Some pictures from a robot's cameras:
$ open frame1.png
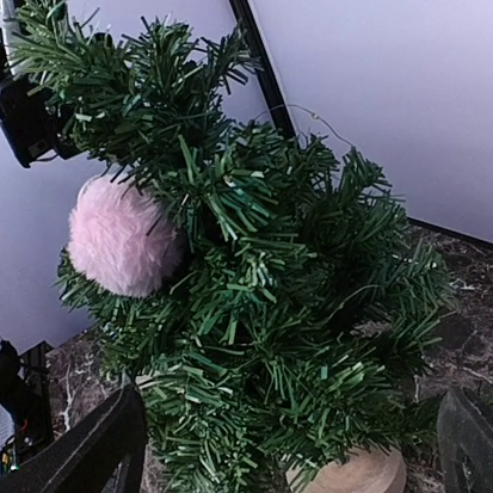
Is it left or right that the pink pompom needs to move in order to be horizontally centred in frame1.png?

right

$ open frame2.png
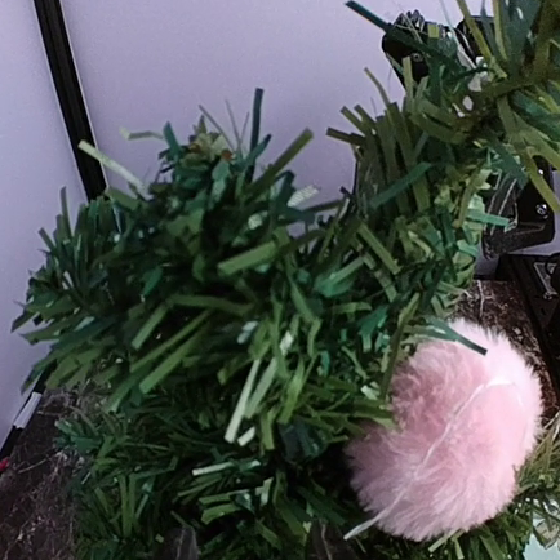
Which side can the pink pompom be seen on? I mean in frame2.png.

right

